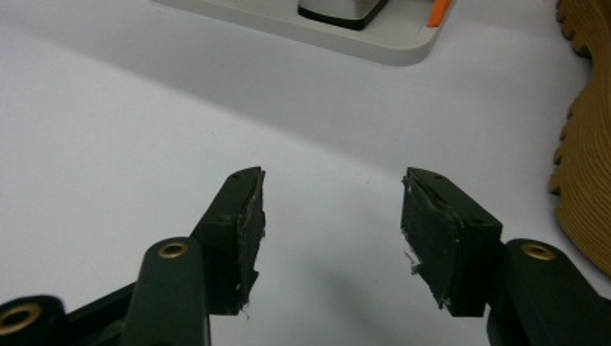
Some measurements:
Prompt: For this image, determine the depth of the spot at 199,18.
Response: 24.8 centimeters.

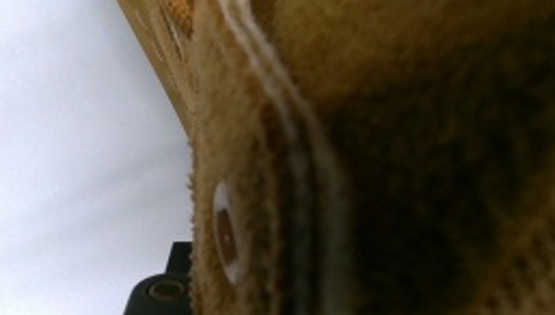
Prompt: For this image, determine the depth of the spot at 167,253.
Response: 17.7 centimeters.

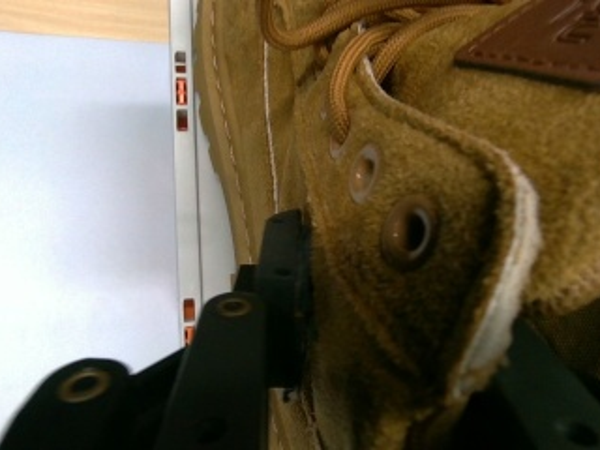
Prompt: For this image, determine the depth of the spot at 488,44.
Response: 7.0 centimeters.

